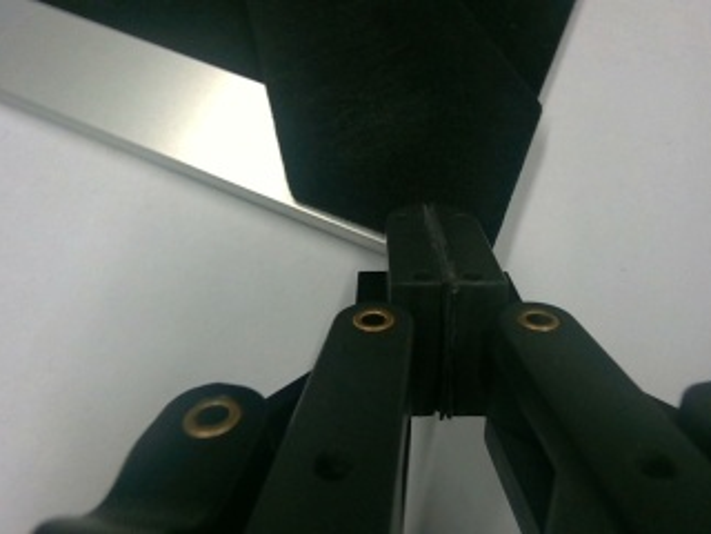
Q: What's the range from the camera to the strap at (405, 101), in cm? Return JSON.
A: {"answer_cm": 12.3}
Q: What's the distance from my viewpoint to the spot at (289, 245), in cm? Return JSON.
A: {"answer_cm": 11.5}
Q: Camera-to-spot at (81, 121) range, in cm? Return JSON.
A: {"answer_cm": 13.1}
